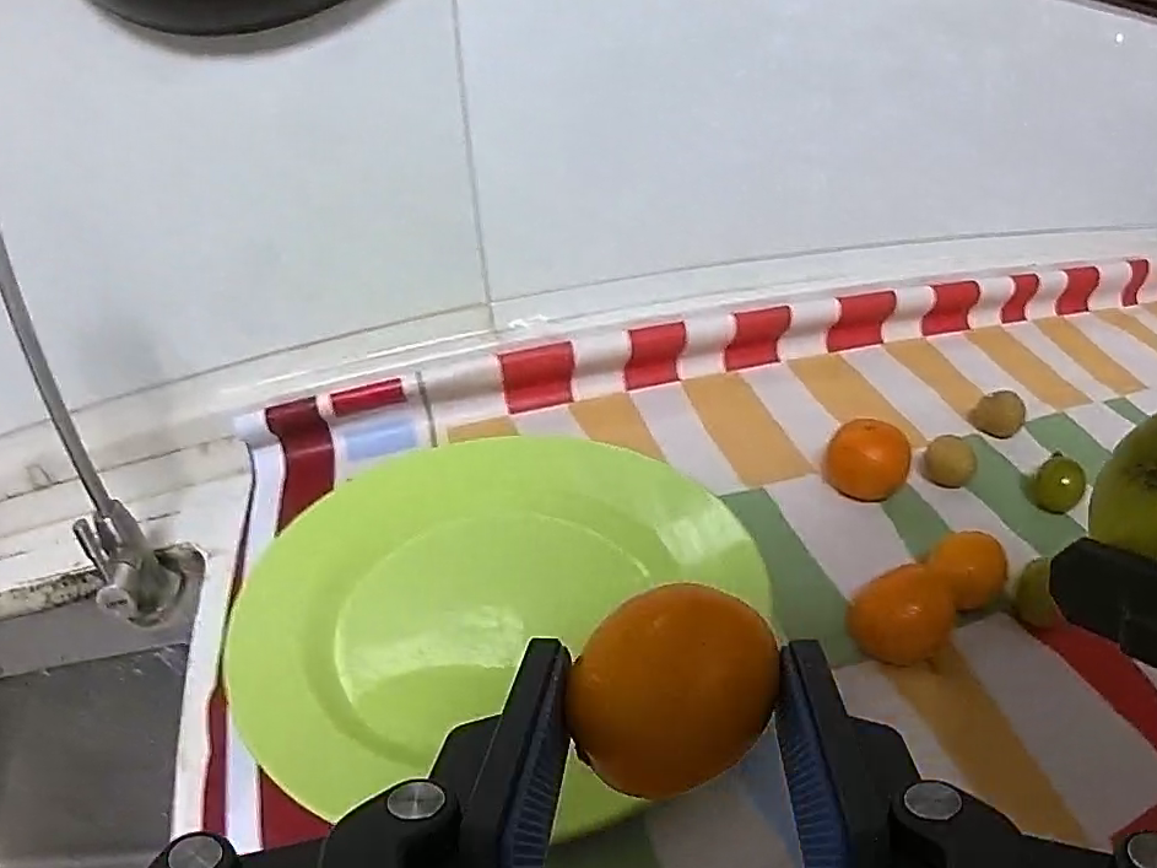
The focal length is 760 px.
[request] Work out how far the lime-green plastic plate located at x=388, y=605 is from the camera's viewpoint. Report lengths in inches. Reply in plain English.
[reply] Relative to the camera, the lime-green plastic plate located at x=388, y=605 sits at a depth of 12 inches.
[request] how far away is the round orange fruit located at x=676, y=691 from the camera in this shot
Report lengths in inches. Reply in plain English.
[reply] The distance from the camera to the round orange fruit located at x=676, y=691 is 4 inches.
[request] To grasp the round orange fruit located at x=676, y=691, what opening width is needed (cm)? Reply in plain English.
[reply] To grasp the round orange fruit located at x=676, y=691, the gripper must open about 3 centimetres.
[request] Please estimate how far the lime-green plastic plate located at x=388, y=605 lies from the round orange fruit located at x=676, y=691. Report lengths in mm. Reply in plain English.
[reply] Between the lime-green plastic plate located at x=388, y=605 and the round orange fruit located at x=676, y=691, the distance is 232 millimetres.
